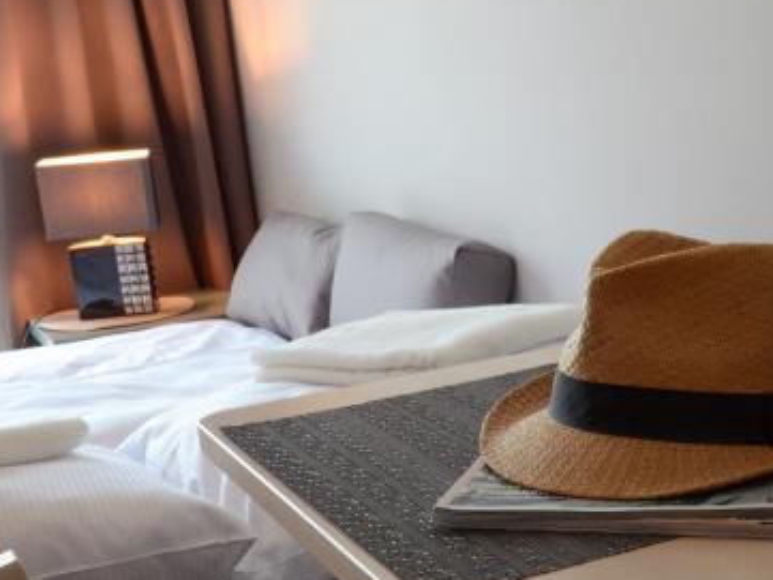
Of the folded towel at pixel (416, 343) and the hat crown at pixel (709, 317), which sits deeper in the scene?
The folded towel.
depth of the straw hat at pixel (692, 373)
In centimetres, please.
149.7 centimetres.
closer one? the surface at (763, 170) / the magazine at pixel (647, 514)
The magazine at pixel (647, 514).
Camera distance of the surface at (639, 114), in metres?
2.674 metres.
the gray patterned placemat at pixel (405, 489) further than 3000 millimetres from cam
No.
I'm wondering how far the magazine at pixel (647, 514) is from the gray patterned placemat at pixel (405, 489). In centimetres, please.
20.6 centimetres.
